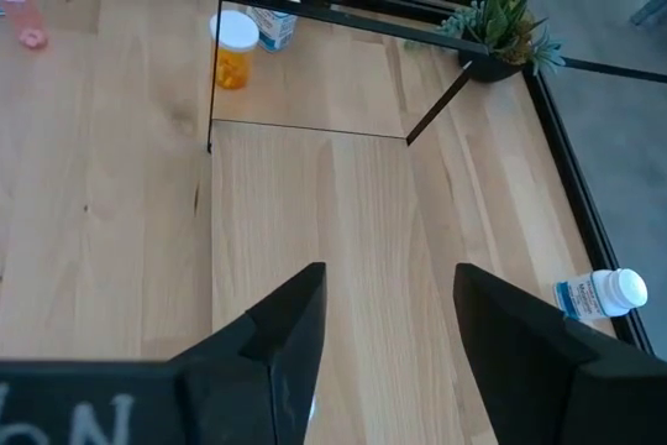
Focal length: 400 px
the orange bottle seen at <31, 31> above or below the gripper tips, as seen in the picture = above
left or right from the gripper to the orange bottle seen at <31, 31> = left
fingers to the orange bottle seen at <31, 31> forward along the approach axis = 30.4 centimeters
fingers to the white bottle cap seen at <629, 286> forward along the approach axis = 26.7 centimeters
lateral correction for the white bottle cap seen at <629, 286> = right
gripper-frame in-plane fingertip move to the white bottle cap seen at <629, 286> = 27.7 centimeters to the right, 15.3 centimeters down
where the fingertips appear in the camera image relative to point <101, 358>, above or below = above
